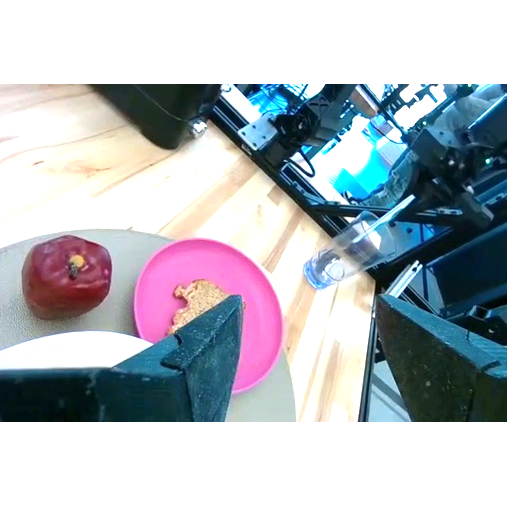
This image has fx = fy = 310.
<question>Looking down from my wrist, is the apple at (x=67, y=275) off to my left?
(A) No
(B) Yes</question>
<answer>B</answer>
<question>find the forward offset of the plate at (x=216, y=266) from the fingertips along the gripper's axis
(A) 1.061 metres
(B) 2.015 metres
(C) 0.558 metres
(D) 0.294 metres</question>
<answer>D</answer>
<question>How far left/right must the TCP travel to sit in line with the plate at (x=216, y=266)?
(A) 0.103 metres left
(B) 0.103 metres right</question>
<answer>A</answer>
